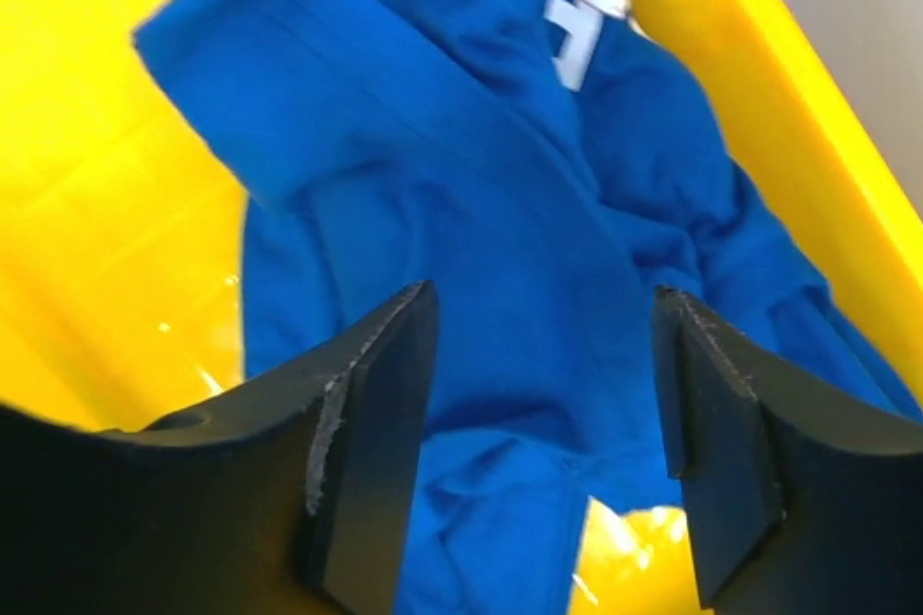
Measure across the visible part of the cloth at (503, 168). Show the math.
Actual size ≈ 15.2 cm
Endpoints: (243, 331), (675, 61)
Size in pixels = √((675 − 243)² + (331 − 61)²) = 509 px
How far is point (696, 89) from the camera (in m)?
0.203
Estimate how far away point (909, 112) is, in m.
0.226
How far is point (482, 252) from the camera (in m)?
0.171
